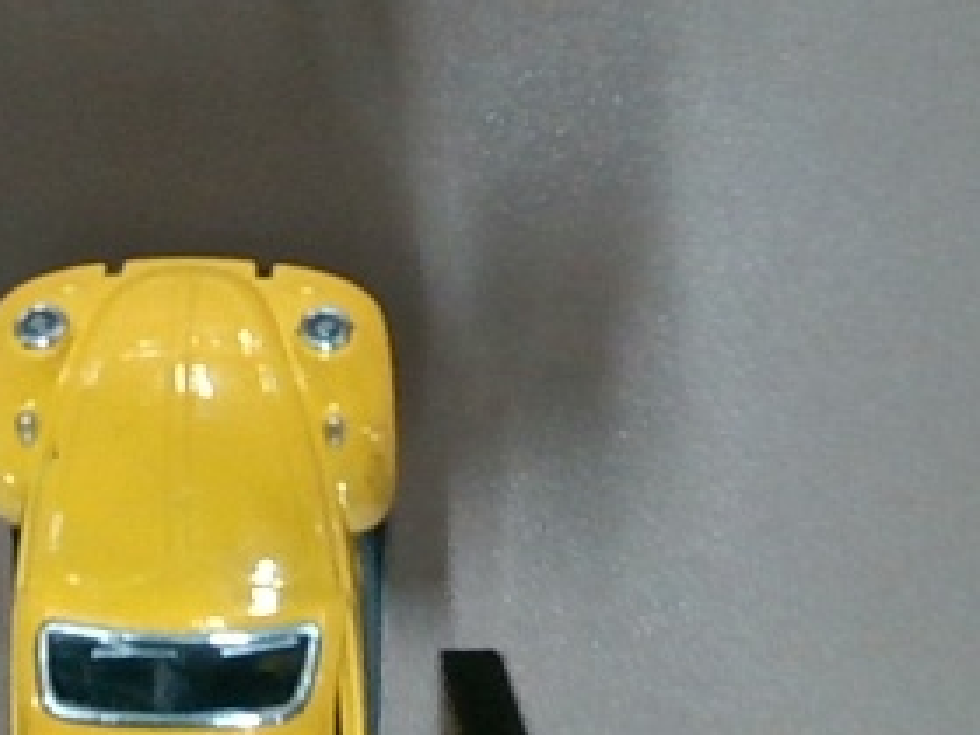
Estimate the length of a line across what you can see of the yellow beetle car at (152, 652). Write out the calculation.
Physical span ≈ 3.7 cm
Endpoints: (15, 652), (376, 652)
Span in the image = 376 - 15 = 361 px
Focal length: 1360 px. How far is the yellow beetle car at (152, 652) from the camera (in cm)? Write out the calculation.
Depth = focal length * physical span / span in the image = 1360 * 3.7 / 361 = 13.9 cm
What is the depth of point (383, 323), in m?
0.144
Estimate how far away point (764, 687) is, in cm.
17.1
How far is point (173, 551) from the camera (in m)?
0.132
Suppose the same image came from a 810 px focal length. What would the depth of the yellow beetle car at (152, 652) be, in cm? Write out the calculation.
Depth = focal length * physical span / span in the image = 810 * 3.7 / 361 = 8.3 cm
